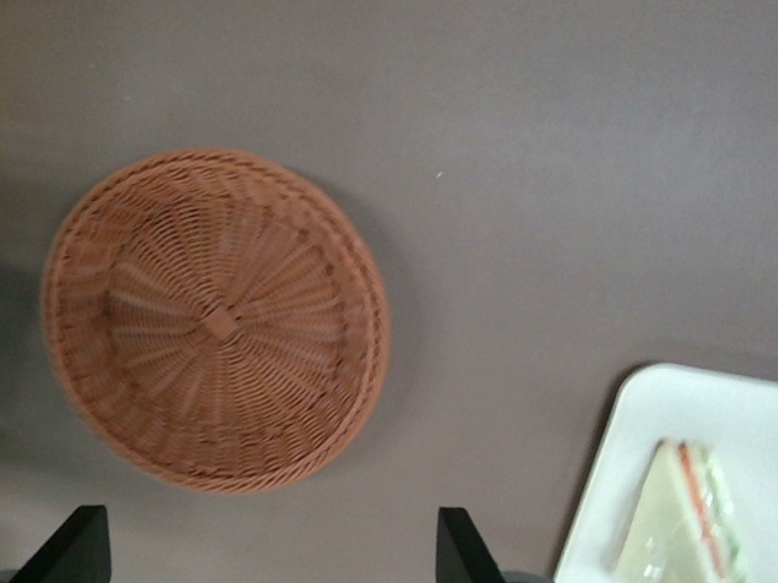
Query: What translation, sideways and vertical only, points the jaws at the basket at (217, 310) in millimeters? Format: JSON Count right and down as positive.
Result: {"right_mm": -75, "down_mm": -20}
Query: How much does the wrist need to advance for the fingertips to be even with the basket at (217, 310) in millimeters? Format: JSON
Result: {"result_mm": 335}
